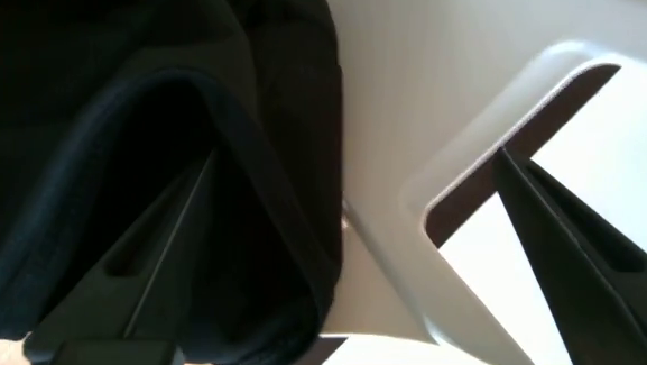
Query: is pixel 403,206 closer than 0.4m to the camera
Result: yes
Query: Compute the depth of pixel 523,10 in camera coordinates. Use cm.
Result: About 18.7cm.
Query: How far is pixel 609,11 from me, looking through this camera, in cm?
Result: Pixel 609,11 sits about 16.2cm away.
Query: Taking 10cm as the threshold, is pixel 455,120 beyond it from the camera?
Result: yes
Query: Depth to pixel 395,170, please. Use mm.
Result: The depth is 185mm.
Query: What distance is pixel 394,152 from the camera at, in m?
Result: Maybe 0.190m.
